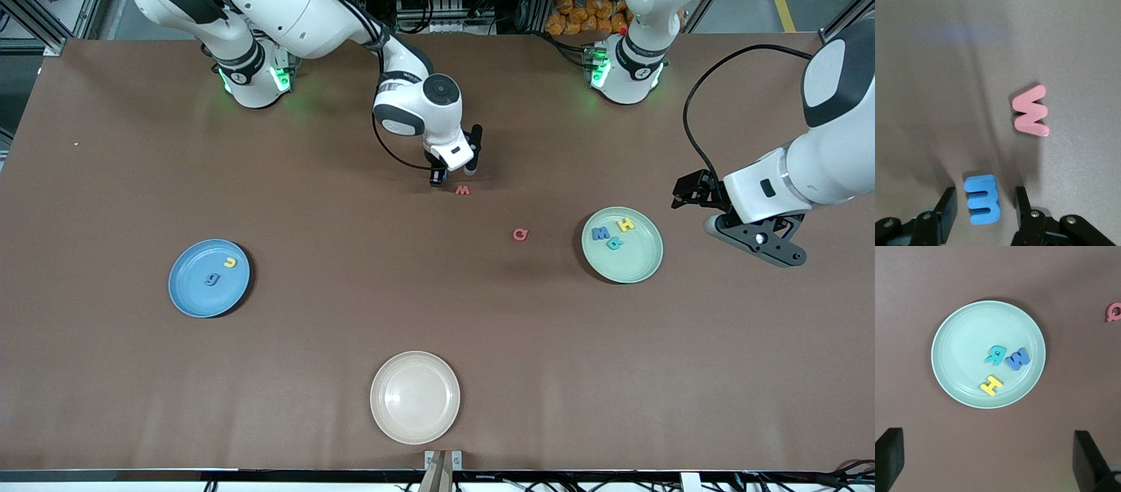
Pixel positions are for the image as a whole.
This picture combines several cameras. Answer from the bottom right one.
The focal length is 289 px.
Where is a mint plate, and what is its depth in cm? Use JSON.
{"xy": [960, 356], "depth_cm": 51.9}
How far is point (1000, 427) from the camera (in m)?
0.572
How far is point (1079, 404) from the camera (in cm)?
58.0
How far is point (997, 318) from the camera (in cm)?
50.8
